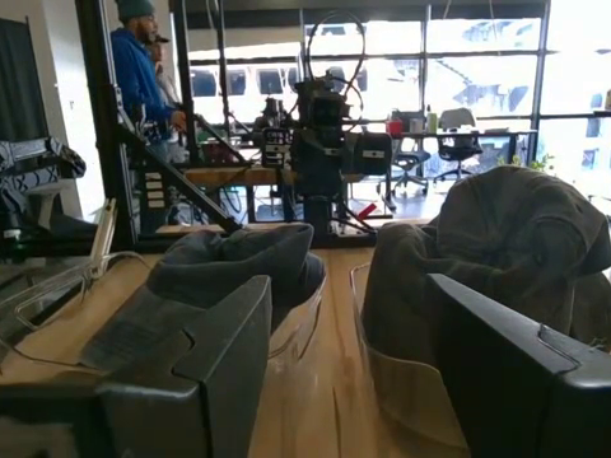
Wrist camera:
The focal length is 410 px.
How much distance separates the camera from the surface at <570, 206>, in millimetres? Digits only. 276
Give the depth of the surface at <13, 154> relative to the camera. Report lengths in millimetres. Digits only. 789
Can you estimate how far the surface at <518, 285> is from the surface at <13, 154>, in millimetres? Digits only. 885
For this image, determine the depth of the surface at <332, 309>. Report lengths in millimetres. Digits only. 550
